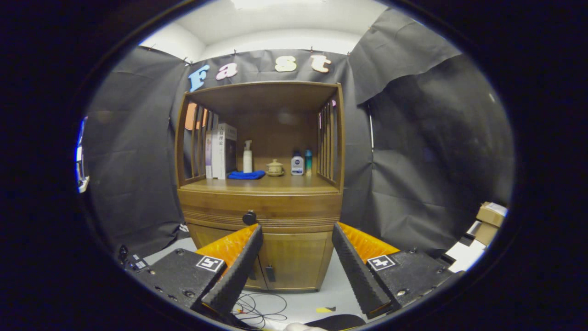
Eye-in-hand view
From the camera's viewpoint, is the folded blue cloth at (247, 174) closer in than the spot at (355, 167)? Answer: Yes.
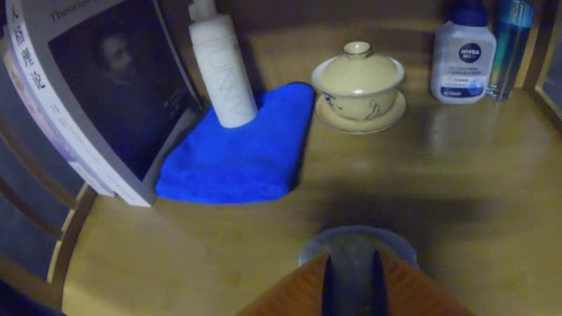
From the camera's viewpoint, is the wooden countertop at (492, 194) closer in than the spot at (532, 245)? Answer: No.
